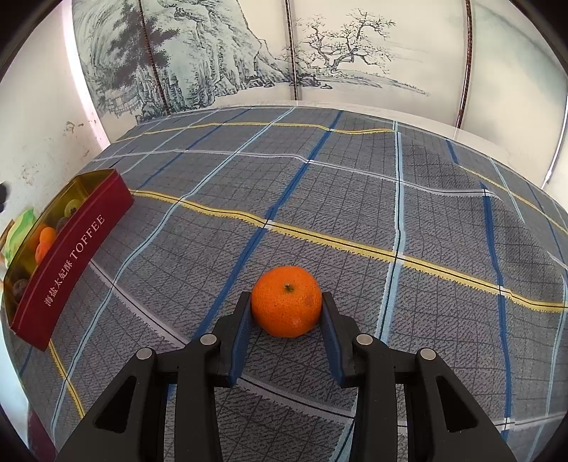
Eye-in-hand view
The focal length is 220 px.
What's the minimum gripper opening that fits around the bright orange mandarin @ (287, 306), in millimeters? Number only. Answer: 36
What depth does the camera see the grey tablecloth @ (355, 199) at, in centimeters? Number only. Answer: 18.9
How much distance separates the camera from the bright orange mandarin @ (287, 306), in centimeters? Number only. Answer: 10.0
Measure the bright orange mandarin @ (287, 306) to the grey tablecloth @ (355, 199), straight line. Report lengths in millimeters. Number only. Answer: 128
